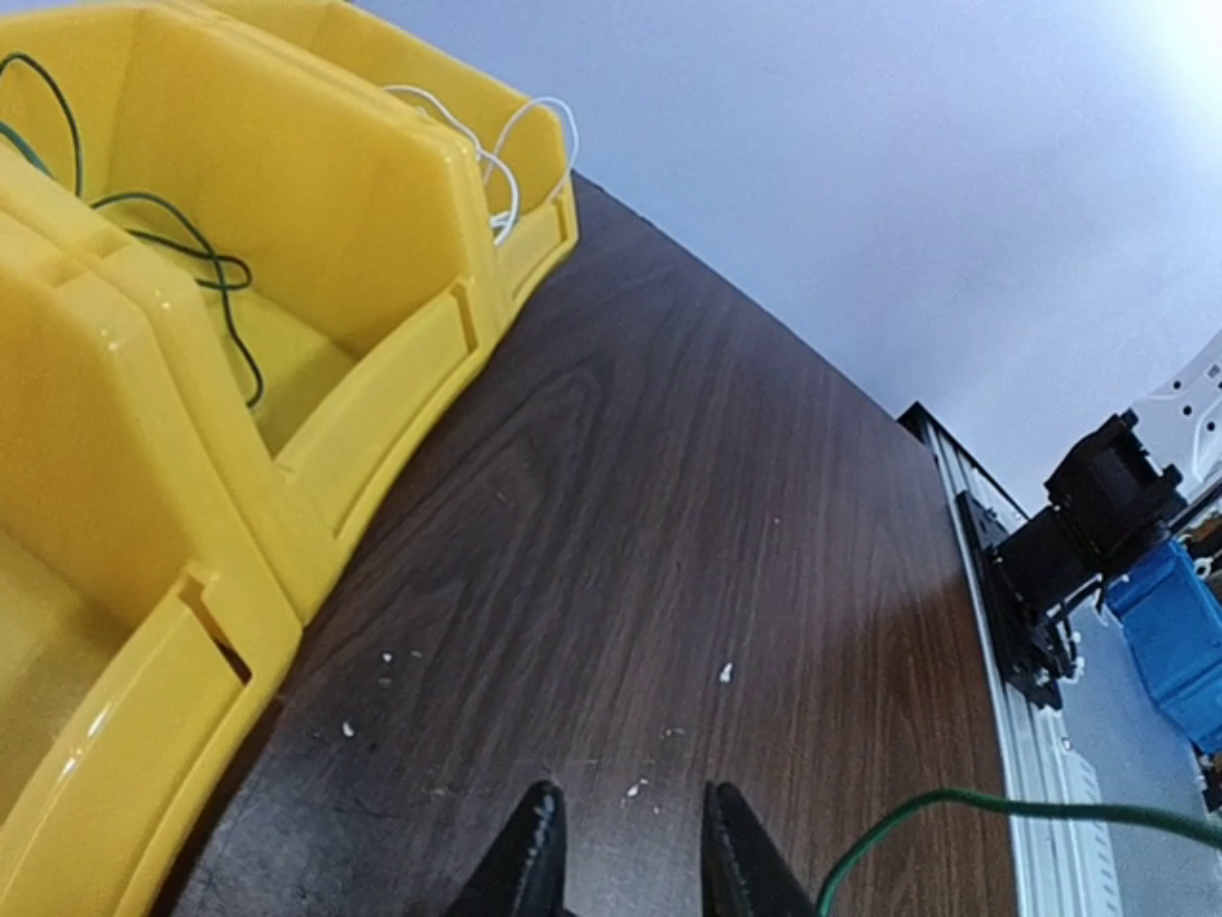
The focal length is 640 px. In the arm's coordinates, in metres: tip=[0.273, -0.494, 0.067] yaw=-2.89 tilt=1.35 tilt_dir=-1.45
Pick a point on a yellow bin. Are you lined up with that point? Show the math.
Yellow bin: at (149, 629)
Where the gripper would land if lowered straight down: (504, 877)
Error right in the picture ~ -0.080 m
Error up in the picture ~ 0.005 m
Picture right, in the arm's axes = (cos(yaw), sin(yaw)) = (cos(-2.89), sin(-2.89)) = (-0.969, -0.249)
Picture up, in the arm's axes = (-sin(yaw), cos(yaw)) = (0.249, -0.969)
Move = error right * picture right + error up * picture up = -0.080 * (-0.969, -0.249) + 0.005 * (0.249, -0.969) = (0.079, 0.015) m
Target = tip + move = (0.273, -0.494) + (0.079, 0.015) = (0.352, -0.479) m
Length of the move = sqrt(0.079**2 + 0.015**2) = 0.080 m
Lined up (within 0.02 m)? 0.080 >= 0.02, so no
